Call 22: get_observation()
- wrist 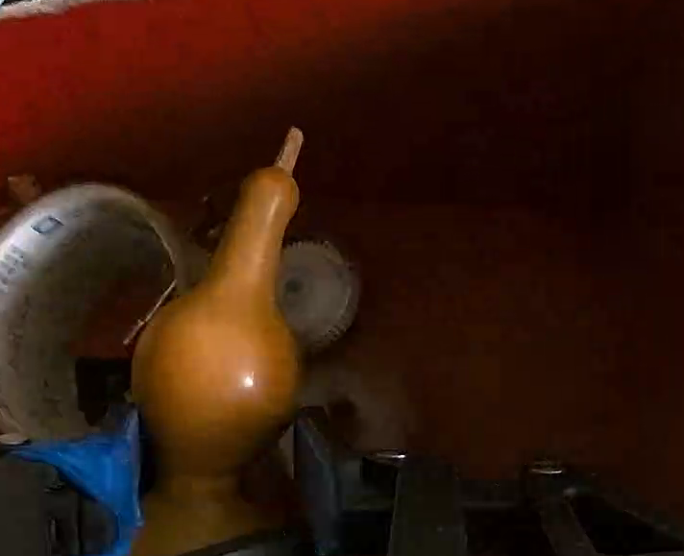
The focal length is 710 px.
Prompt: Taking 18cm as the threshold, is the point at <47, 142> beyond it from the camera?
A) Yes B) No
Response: A

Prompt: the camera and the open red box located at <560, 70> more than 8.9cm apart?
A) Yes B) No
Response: A

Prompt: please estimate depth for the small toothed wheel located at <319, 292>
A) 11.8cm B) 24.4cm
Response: B

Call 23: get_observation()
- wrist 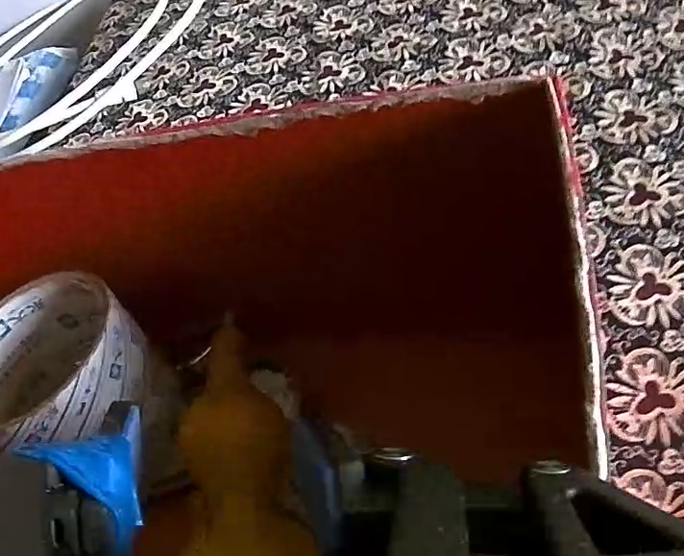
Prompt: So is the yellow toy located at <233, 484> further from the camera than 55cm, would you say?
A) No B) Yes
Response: A

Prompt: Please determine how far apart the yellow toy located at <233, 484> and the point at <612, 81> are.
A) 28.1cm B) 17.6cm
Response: A

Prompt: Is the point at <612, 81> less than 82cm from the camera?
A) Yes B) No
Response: A

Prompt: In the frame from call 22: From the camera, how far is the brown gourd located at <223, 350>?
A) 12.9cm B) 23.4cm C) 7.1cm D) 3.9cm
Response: A

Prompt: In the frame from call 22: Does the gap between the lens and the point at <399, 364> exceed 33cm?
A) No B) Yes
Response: A

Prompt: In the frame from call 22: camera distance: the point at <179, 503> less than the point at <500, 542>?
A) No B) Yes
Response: A

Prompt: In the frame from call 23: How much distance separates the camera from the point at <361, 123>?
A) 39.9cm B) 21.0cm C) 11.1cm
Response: B

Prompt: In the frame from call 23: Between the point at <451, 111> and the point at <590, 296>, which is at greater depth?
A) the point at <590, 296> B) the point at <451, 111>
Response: B

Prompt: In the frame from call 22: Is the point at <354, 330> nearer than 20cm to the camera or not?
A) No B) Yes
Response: A

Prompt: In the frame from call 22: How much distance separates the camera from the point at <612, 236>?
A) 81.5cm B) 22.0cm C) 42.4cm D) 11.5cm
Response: B

